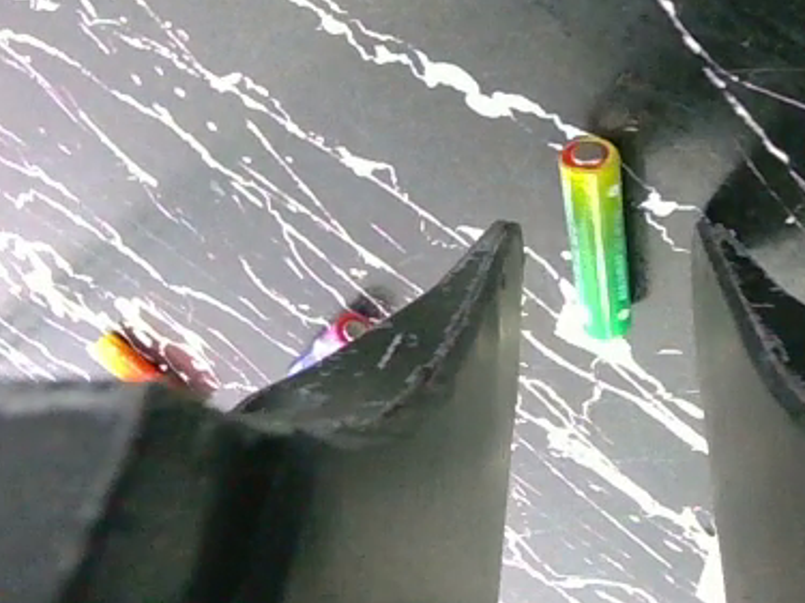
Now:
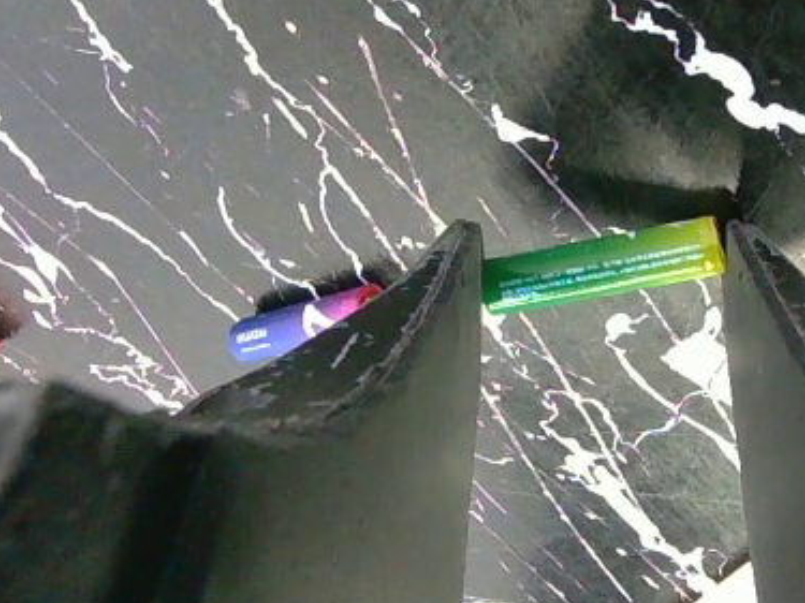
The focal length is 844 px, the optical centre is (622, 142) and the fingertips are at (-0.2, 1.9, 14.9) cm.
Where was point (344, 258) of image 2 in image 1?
[330, 295]
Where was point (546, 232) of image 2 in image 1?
[426, 242]
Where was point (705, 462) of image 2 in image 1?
[642, 424]
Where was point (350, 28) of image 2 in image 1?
[240, 117]
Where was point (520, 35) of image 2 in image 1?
[322, 88]
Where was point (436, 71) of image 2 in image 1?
[297, 133]
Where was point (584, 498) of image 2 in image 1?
[581, 472]
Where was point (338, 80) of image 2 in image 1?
[254, 157]
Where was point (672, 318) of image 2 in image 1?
[545, 296]
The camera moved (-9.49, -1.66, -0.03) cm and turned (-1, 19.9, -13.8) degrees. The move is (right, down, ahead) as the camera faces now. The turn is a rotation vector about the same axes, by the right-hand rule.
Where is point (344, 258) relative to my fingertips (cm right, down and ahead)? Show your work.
In image 1: (330, 295)
Lens distortion: small
With the camera's turn undone = (330, 295) rotated by (1, -19.9, 13.8) degrees = (-93, 181)
Disparity in x = -93 - 344 = -437 px
Pixels from centre = -93 - 622 = -715 px
Depth = (focal length × move right - pixels from centre × move ahead) / disparity = (844 × (-9.49) - (-715) × (-0.03)) / (-437) = (-8009.56 - 21.45) / (-437) = -8031.01 / (-437) = 18.4 cm
Right of the camera = (x - centre x) × depth / focal length = (344 - 622) × 18.4 / 844 = -6.1 cm
Down from the camera = (y - centre y) × depth / focal length = (258 - 142) × 18.4 / 844 = 2.5 cm
From the fingertips = (right, down, depth) - fingertips = (-6.1, 2.5, 18.4) - (-0.2, 1.9, 14.9) = (-5.9, 0.6, 3.5) cm
Would the fingertips close on that exact spot? no
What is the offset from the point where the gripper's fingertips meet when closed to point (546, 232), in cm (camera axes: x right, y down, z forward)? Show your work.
In image 1: (426, 242)
Lens distortion: small
With the camera's turn undone = (426, 242) rotated by (1, -19.9, 13.8) degrees = (57, 145)
Disparity in x = 57 - 546 = -489 px
Pixels from centre = 57 - 622 = -565 px
Depth = (focal length × move right - pixels from centre × move ahead) / disparity = (844 × (-9.49) - (-565) × (-0.03)) / (-489) = (-8009.56 - 16.95) / (-489) = -8026.51 / (-489) = 16.4 cm
Right of the camera = (x - centre x) × depth / focal length = (546 - 622) × 16.4 / 844 = -1.5 cm
Down from the camera = (y - centre y) × depth / focal length = (232 - 142) × 16.4 / 844 = 1.7 cm
From the fingertips = (right, down, depth) - fingertips = (-1.5, 1.7, 16.4) - (-0.2, 1.9, 14.9) = (-1.3, -0.2, 1.5) cm
Would the fingertips close on that exact spot? maybe
